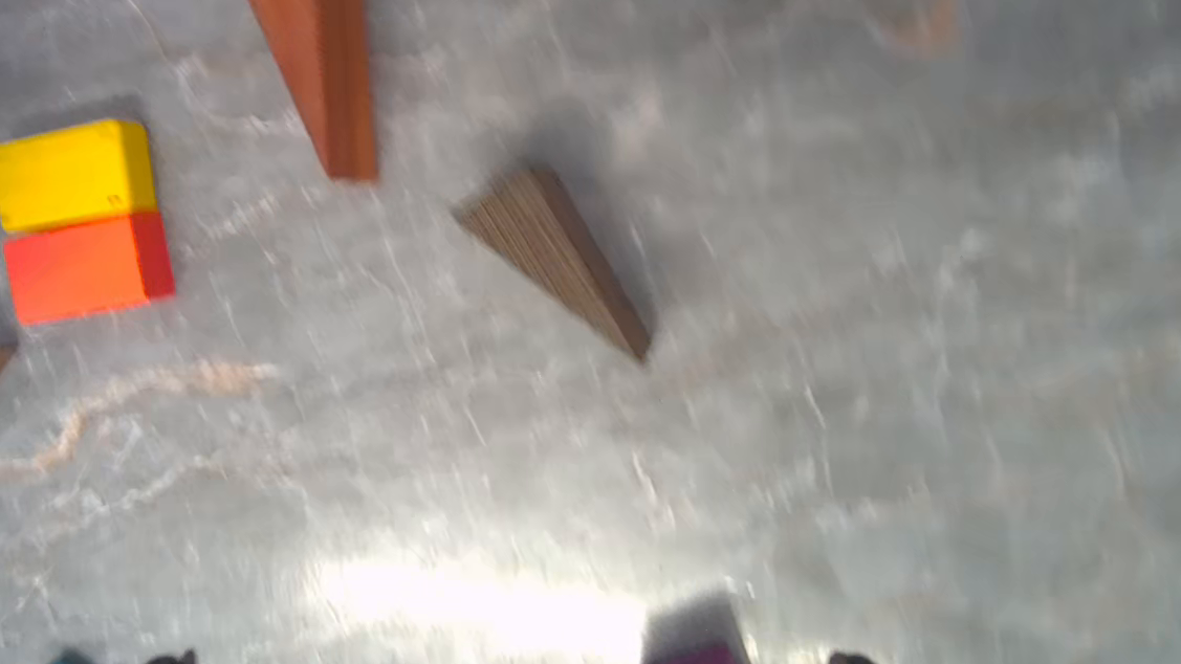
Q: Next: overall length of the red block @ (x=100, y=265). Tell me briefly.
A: Around 6.0 centimetres long.
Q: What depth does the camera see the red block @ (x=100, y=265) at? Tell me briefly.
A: 24.5 centimetres or so.
